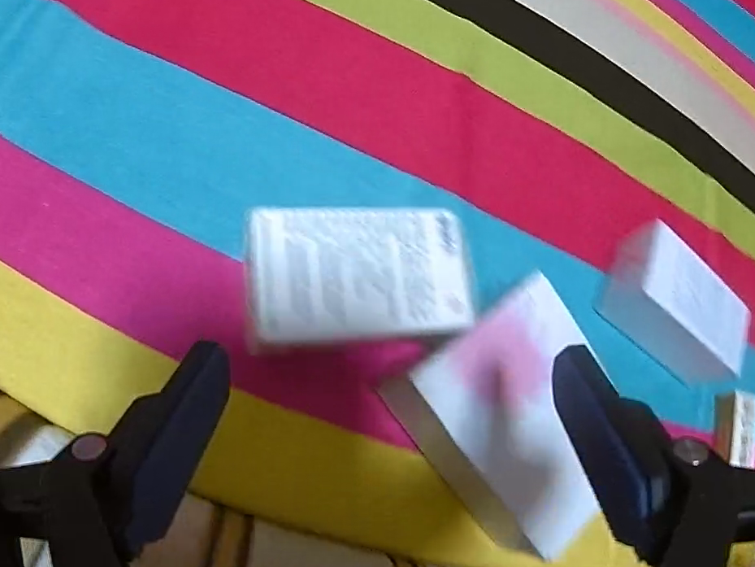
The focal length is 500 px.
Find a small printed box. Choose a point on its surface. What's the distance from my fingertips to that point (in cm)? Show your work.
Where the fingertips would meet: at (390, 348), depth ≈ 13.1 cm
Small printed box: at (356, 274), depth ≈ 14.4 cm
Forward = object depth - fingertip depth = 14.4 - 13.1 = 1.3 cm
Right of the fingertips ≈ -1.0 cm
Down from the fingertips ≈ -1.8 cm
Straight-line distance = √(forward² + right² + down²) = √(1.3² + (-1.0)² + (-1.8)²) = 2.4 cm
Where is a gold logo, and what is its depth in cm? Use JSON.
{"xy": [739, 425], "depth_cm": 21.2}
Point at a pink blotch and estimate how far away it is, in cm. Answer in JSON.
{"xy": [502, 359], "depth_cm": 15.7}
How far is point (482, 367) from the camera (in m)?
0.154
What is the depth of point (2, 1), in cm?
15.5
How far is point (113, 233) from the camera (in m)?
0.160
